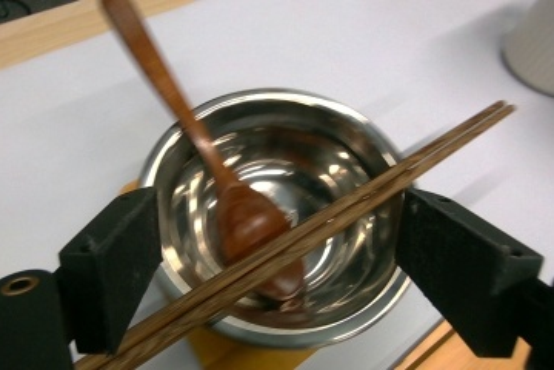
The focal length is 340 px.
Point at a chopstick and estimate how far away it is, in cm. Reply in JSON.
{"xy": [191, 310], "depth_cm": 12.4}
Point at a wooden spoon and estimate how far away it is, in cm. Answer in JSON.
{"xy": [253, 221], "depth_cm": 17.6}
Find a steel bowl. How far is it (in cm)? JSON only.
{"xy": [300, 145], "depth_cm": 20.4}
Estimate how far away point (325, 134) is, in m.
0.196
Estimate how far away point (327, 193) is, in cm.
20.2
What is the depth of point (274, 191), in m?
0.215
